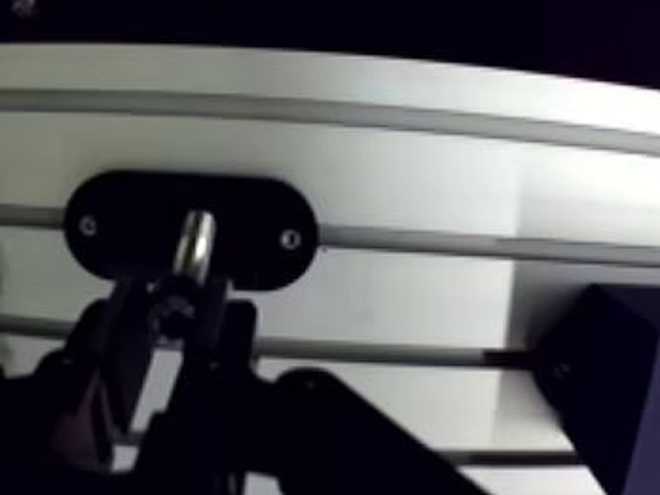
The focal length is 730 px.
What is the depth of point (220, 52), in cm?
28.4
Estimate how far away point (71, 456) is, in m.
0.12
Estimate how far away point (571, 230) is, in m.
0.30
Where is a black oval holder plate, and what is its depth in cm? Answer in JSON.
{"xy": [129, 209], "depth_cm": 28.4}
